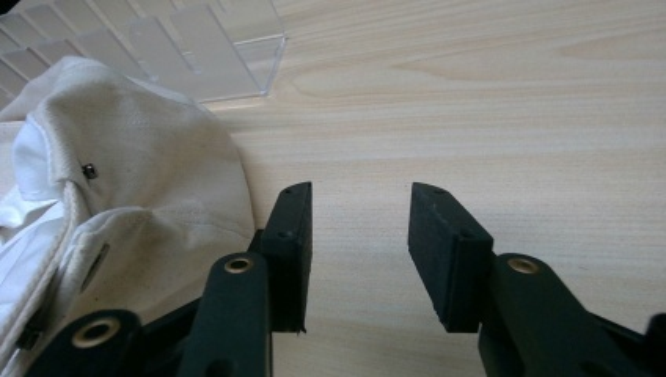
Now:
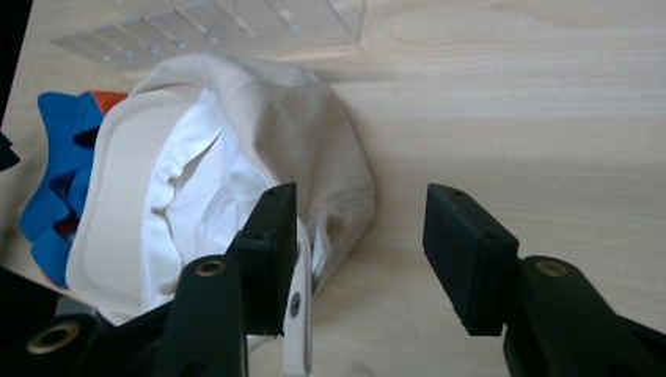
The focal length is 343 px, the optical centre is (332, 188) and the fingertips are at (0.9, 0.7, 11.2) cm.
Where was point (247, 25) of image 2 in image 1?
[148, 67]
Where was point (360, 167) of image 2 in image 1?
[238, 201]
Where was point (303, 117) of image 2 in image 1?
[162, 119]
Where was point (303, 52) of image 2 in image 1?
[208, 105]
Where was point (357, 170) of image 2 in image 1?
[231, 201]
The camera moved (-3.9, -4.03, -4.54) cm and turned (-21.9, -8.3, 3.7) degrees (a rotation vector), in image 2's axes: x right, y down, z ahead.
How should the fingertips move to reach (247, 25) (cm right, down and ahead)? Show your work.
Match in image 1: (148, 67)
Lens distortion: small
Without the rotation = (148, 67) rotated by (21.9, 8.3, -3.7) degrees = (161, -81)
Shift in y = -81 - 25 = -106 px
Pixels from centre = -81 - 188 = -269 px
Depth = (focal length * move down - pixels from centre * move ahead) / shift = (343 * (-4.03) - (-269) * (-4.54)) / (-106) = (-1382.29 - 1221.26) / (-106) = -2603.55 / (-106) = 24.6 cm
Right of the camera = (x - centre x) * depth / focal length = (247 - 332) * 24.6 / 343 = -6.1 cm
Down from the camera = (y - centre y) * depth / focal length = (25 - 188) * 24.6 / 343 = -11.7 cm
From the fingertips = (right, down, depth) - fingertips = (-6.1, -11.7, 24.6) - (0.9, 0.7, 11.2) = (-7.0, -12.4, 13.4) cm
Between the fingers? no
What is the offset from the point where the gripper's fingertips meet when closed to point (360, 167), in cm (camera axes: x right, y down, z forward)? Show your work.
Match in image 1: (238, 201)
Lens distortion: small
Without the rotation = (238, 201) rotated by (21.9, 8.3, -3.7) degrees = (283, 71)
Shift in y = 71 - 167 = -96 px
Pixels from centre = 71 - 188 = -117 px
Depth = (focal length * move down - pixels from centre * move ahead) / shift = (343 * (-4.03) - (-117) * (-4.54)) / (-96) = (-1382.29 - 531.18) / (-96) = -1913.47 / (-96) = 19.9 cm
Right of the camera = (x - centre x) * depth / focal length = (360 - 332) * 19.9 / 343 = 1.6 cm
Down from the camera = (y - centre y) * depth / focal length = (167 - 188) * 19.9 / 343 = -1.2 cm
From the fingertips = (right, down, depth) - fingertips = (1.6, -1.2, 19.9) - (0.9, 0.7, 11.2) = (0.7, -1.9, 8.7) cm
Between the fingers? no
